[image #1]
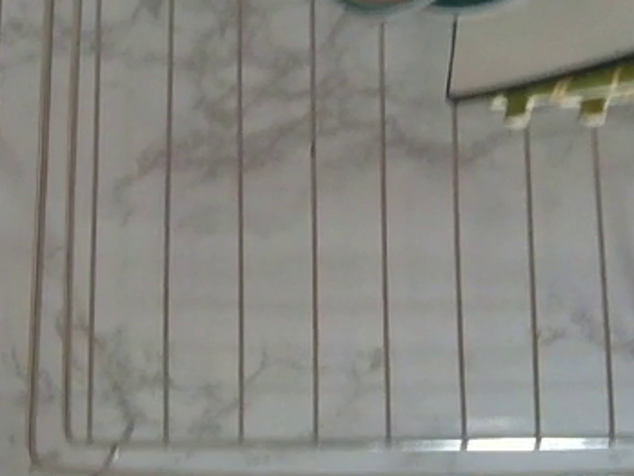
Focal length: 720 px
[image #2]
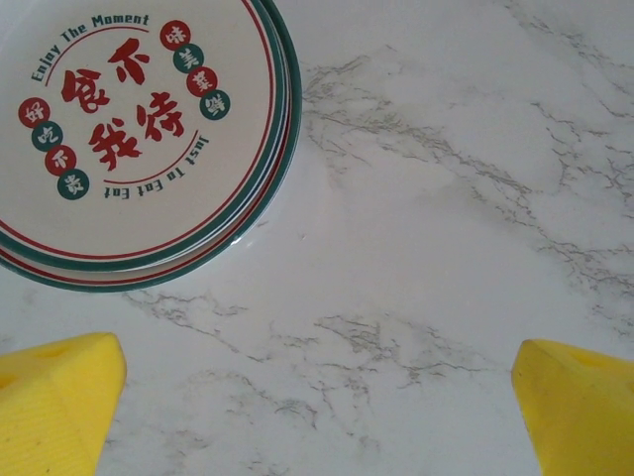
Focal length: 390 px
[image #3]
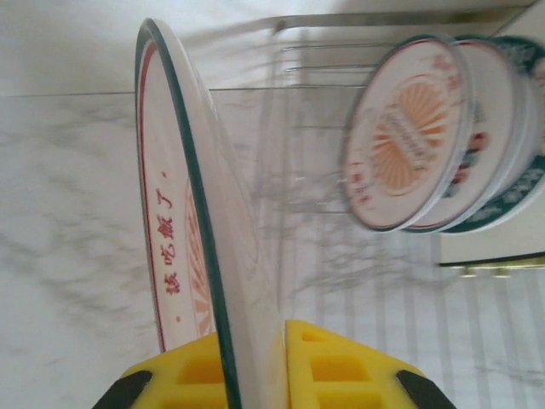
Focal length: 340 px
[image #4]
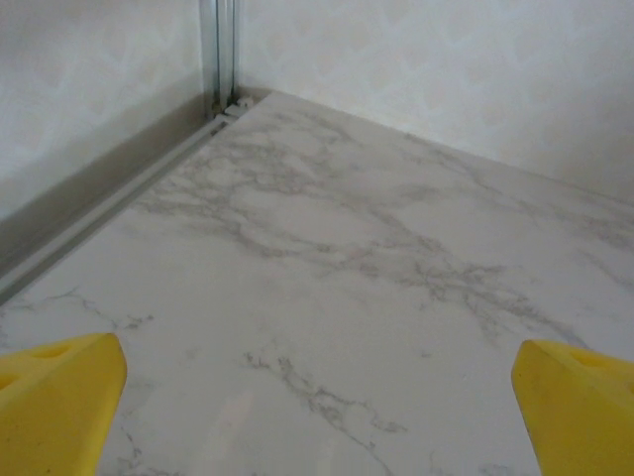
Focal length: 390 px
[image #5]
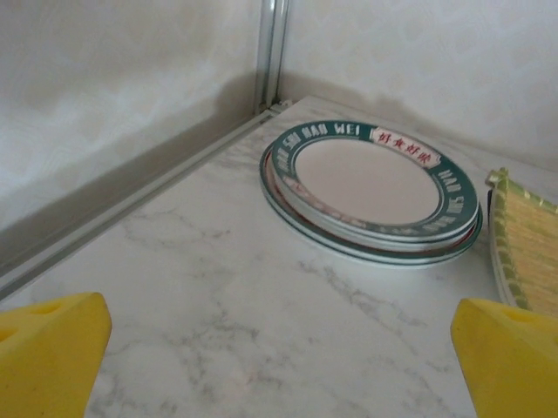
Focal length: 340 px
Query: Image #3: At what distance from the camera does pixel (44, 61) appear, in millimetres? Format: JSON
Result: {"estimate_mm": 425}
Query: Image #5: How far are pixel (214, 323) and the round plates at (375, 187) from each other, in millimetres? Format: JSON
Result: {"estimate_mm": 183}
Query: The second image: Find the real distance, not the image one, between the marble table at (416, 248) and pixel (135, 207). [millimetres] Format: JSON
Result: {"estimate_mm": 156}
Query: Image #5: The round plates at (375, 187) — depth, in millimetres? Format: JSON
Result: {"estimate_mm": 308}
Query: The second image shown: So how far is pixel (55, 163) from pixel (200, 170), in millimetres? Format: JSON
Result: {"estimate_mm": 77}
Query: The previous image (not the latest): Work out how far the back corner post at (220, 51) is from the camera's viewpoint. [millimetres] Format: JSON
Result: {"estimate_mm": 447}
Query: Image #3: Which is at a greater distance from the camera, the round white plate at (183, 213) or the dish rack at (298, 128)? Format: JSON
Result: {"estimate": "dish rack"}
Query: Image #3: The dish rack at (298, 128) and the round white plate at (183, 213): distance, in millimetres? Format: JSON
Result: {"estimate_mm": 286}
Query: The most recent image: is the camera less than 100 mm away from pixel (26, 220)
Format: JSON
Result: {"estimate": false}
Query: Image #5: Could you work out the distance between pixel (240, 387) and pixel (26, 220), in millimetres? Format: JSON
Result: {"estimate_mm": 233}
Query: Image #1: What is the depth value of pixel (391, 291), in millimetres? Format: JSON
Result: {"estimate_mm": 321}
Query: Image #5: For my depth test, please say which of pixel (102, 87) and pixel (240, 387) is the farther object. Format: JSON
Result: {"estimate": "pixel (102, 87)"}
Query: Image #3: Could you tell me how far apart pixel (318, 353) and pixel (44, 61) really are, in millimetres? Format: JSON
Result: {"estimate_mm": 513}
